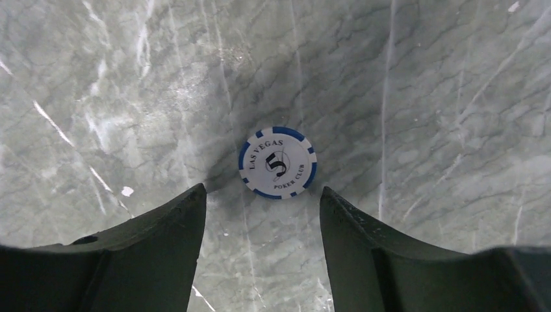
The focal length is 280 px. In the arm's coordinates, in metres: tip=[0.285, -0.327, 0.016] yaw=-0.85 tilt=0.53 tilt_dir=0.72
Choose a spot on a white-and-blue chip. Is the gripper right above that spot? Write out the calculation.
White-and-blue chip: pixel (278, 160)
Going straight down, the gripper lands at: (263, 189)
Gap right in the picture: about 0.008 m
Gap up in the picture: about 0.017 m
Picture right, in the arm's axes = (cos(yaw), sin(yaw)) = (cos(-0.85), sin(-0.85)) = (0.660, -0.751)
Picture up, in the arm's axes = (-sin(yaw), cos(yaw)) = (0.751, 0.660)
Move = gap right * picture right + gap up * picture up = 0.008 * (0.660, -0.751) + 0.017 * (0.751, 0.660) = (0.018, 0.005) m
Target = tip + move = (0.285, -0.327) + (0.018, 0.005) = (0.303, -0.322) m
Distance to move = sqrt(0.018^2 + 0.005^2) = 0.019 m
Lined up (within 0.02 m)? 0.019 < 0.02, so yes
